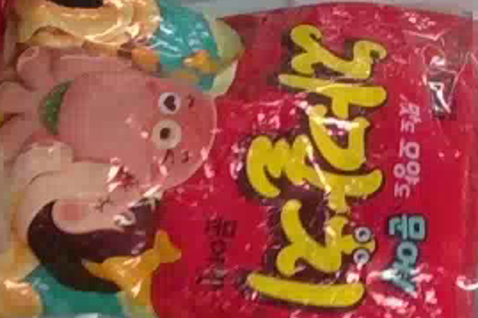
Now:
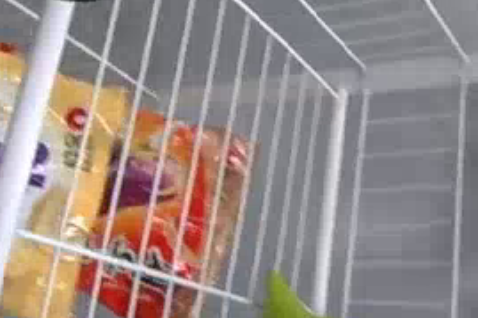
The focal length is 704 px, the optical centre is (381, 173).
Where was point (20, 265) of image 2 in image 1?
out of view
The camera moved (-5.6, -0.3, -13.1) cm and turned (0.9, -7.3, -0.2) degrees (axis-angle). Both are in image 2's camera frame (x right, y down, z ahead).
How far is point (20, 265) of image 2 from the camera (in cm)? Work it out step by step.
Match in image 1: out of view, so can't triangulate
Depth by eye ≈ 45.5 cm
